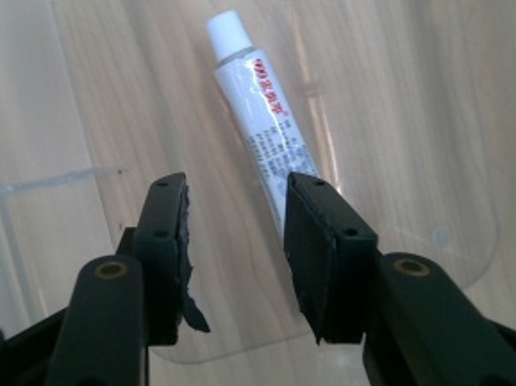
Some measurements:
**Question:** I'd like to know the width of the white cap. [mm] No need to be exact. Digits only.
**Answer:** 13

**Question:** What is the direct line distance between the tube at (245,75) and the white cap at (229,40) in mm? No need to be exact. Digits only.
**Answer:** 15

